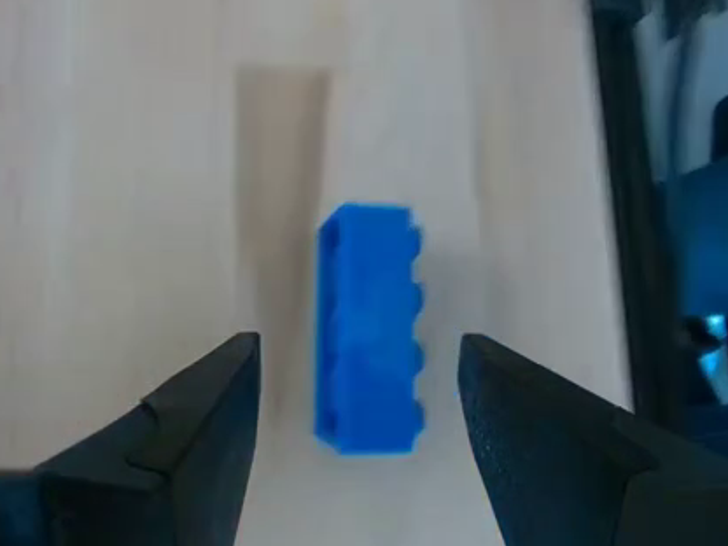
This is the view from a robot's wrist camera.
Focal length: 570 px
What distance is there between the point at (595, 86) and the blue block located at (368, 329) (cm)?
approximately 13.9 cm
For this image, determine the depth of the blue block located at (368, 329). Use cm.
approximately 14.8 cm
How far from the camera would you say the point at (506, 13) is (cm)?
approximately 21.2 cm
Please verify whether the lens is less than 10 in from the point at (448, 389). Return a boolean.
true
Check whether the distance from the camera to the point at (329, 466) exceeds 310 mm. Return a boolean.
false
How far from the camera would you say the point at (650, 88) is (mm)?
approximately 221 mm
